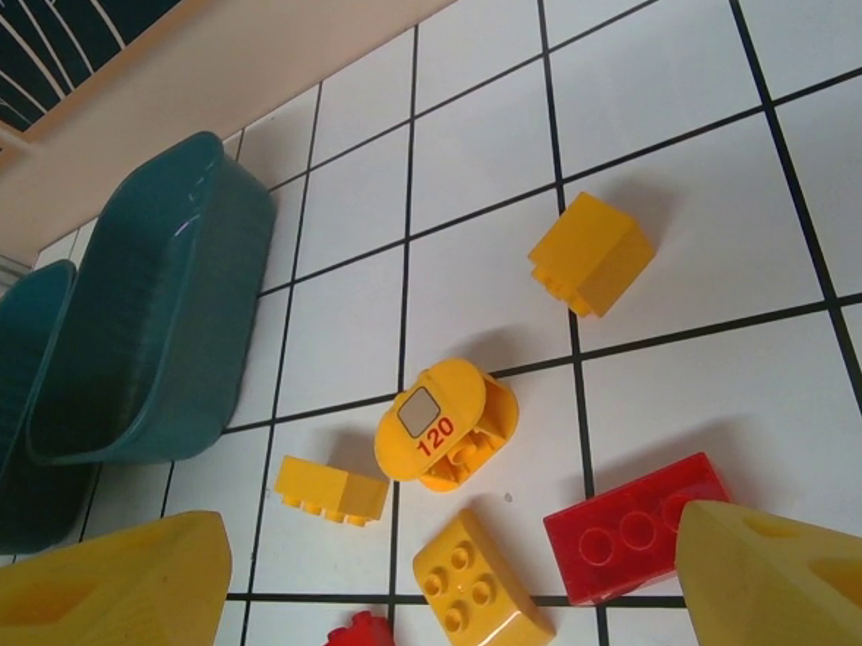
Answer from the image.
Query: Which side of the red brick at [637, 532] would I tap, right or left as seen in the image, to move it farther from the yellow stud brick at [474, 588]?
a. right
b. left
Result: b.
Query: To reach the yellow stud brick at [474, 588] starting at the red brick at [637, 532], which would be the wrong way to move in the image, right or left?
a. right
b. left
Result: a.
